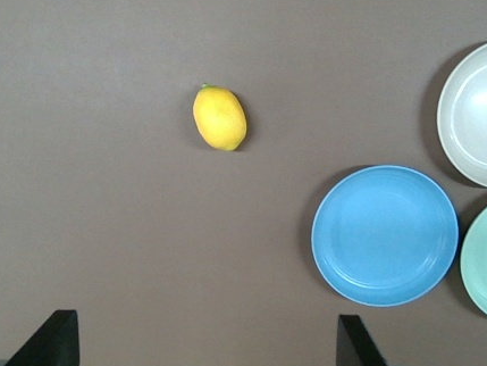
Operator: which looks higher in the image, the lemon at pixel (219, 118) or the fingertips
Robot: the lemon at pixel (219, 118)
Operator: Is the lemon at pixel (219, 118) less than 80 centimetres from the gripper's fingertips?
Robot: yes
